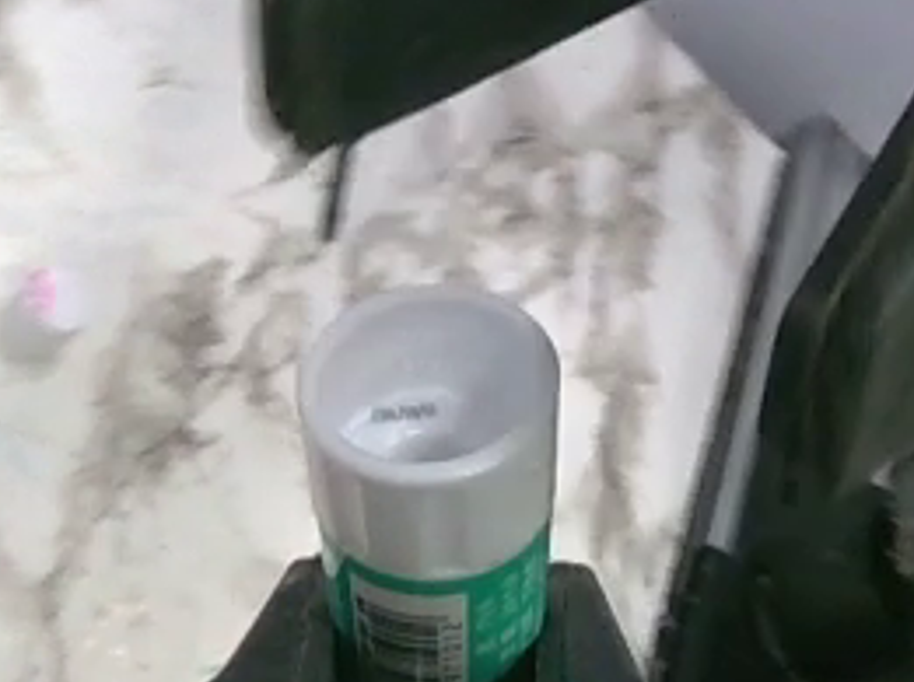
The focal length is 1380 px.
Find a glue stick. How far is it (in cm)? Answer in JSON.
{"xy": [428, 386], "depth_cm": 10.3}
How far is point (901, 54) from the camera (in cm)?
70.1
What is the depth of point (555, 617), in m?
0.123
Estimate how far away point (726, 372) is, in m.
0.608
